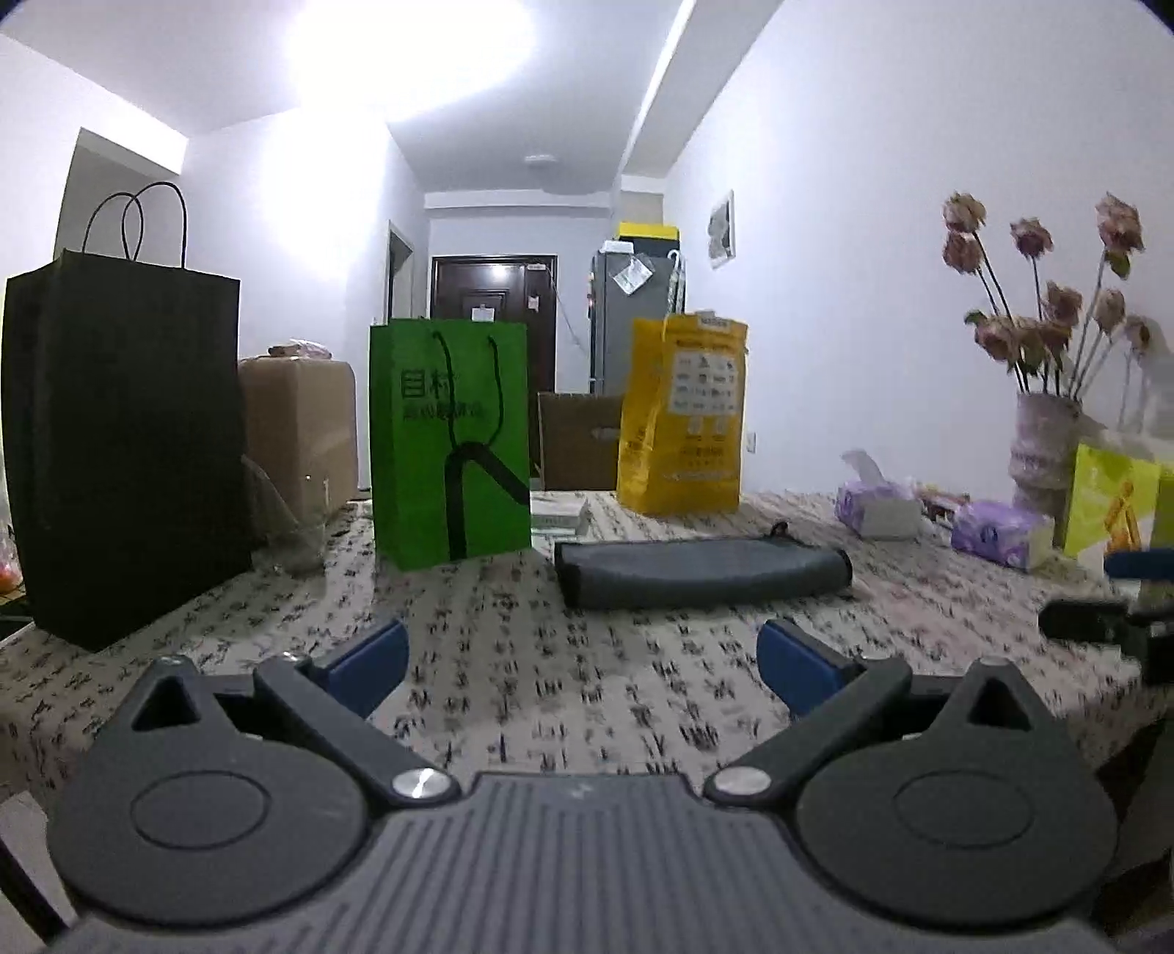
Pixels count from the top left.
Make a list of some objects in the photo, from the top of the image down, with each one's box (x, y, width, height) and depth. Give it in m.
1. dried pink rose: [943, 193, 43, 41]; 0.631 m
2. dried pink rose: [942, 232, 40, 42]; 0.651 m
3. gray refrigerator: [589, 252, 84, 144]; 3.401 m
4. dark brown door: [431, 256, 126, 219]; 4.906 m
5. yellow green bag: [618, 314, 130, 201]; 0.813 m
6. green paper bag: [370, 319, 161, 251]; 0.588 m
7. dried pink rose: [974, 321, 44, 42]; 0.579 m
8. flower vase: [1008, 393, 73, 149]; 0.630 m
9. cardboard box: [538, 393, 85, 97]; 1.555 m
10. purple tissue pack: [835, 481, 87, 58]; 0.708 m
11. purple tissue pack: [951, 501, 103, 71]; 0.568 m
12. folded dark gray bag: [555, 522, 297, 88]; 0.518 m

